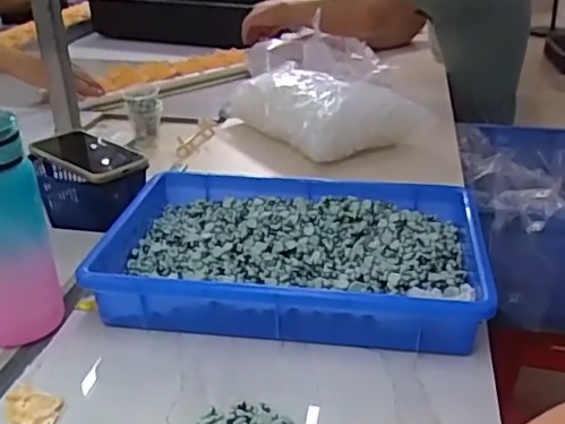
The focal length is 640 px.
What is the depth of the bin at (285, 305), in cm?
66.5
